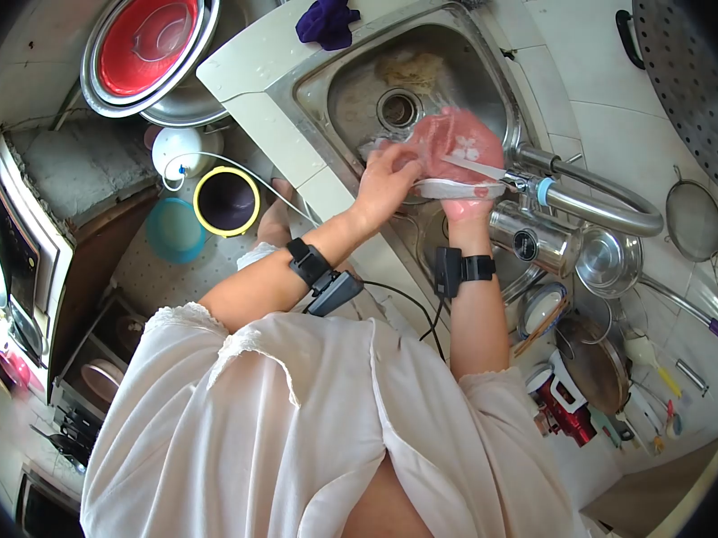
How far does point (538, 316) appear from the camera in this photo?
667mm

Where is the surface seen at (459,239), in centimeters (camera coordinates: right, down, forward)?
(14.8, -4.3, 38.8)

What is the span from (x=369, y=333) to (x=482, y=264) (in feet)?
0.640

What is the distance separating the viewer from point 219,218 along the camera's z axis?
1.122 metres

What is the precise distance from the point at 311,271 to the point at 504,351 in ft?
0.945

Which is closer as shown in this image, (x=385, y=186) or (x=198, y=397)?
(x=198, y=397)

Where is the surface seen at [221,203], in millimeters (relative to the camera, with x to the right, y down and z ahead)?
(-631, -304, 1132)

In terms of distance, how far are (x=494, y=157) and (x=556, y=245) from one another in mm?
218

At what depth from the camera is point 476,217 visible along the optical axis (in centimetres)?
37.7

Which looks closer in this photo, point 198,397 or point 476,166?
point 198,397

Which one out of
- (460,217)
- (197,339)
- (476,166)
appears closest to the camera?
(197,339)

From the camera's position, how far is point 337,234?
0.319 metres

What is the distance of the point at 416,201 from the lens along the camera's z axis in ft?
1.658

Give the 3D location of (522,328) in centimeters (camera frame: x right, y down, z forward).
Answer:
(45.2, 16.4, 65.3)

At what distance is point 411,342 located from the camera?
1.154 feet

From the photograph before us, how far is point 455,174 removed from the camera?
38.2 cm

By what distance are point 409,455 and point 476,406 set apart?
0.141 metres

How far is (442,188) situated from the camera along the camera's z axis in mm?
383

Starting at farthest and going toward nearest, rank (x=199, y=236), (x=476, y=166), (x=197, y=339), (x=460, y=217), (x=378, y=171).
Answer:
(x=199, y=236)
(x=460, y=217)
(x=378, y=171)
(x=476, y=166)
(x=197, y=339)

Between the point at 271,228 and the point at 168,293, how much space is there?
102.8 cm

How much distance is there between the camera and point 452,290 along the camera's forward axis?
36.8 centimetres

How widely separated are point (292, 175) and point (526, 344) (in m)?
0.745

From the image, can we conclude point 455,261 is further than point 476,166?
Yes
